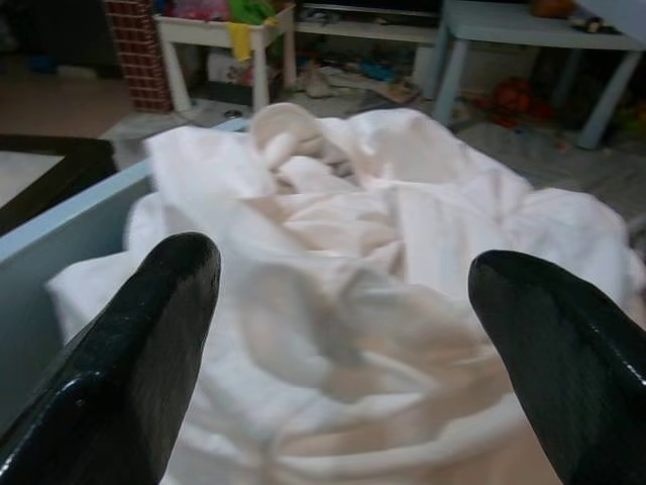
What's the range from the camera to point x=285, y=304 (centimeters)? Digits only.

17.9

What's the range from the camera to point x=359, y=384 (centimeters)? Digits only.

17.3

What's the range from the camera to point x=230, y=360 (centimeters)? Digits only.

19.4

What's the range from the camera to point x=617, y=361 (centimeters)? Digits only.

6.1

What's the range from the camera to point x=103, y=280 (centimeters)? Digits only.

27.0

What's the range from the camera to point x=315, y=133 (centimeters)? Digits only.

32.6

